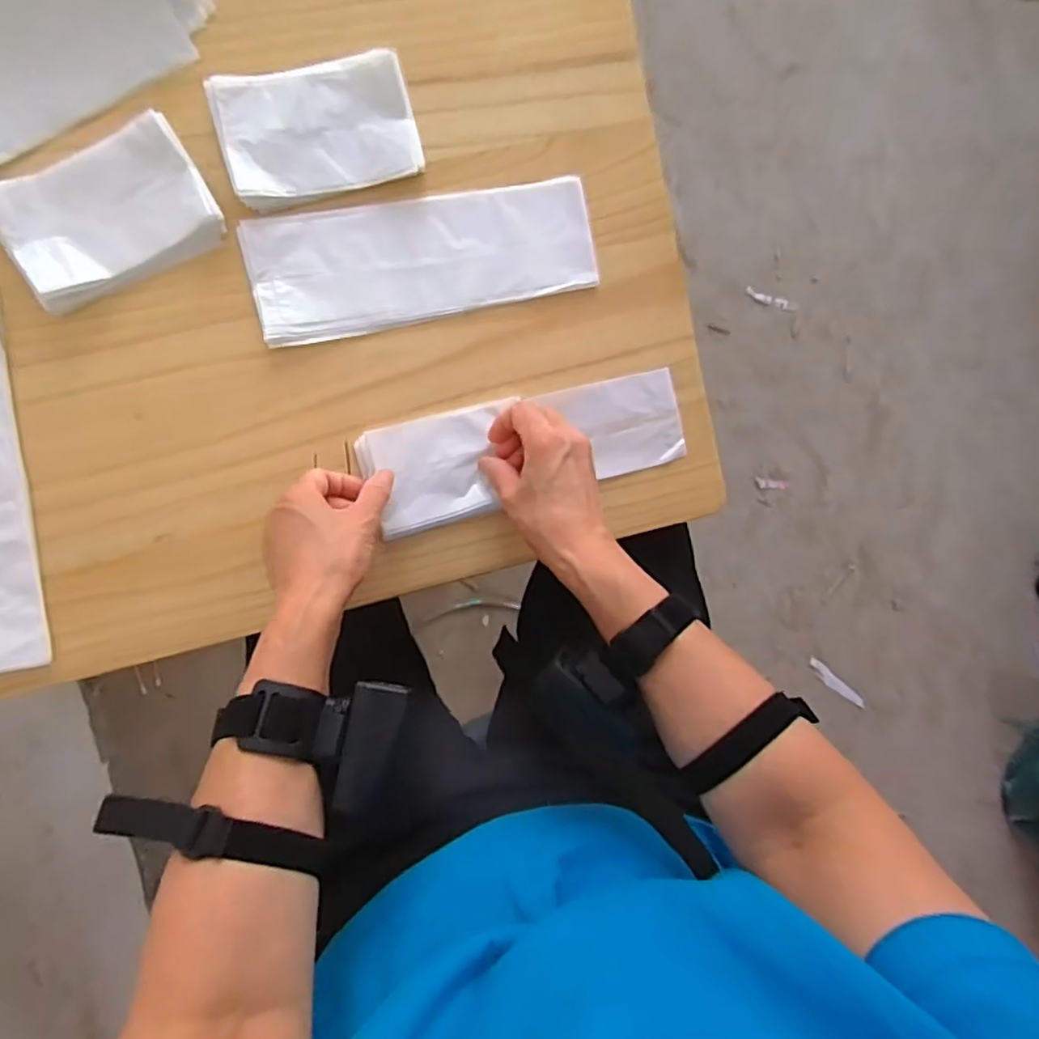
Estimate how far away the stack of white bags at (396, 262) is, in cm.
46.8
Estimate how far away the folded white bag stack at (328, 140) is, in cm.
44.3
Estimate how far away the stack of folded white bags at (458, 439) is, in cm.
48.9
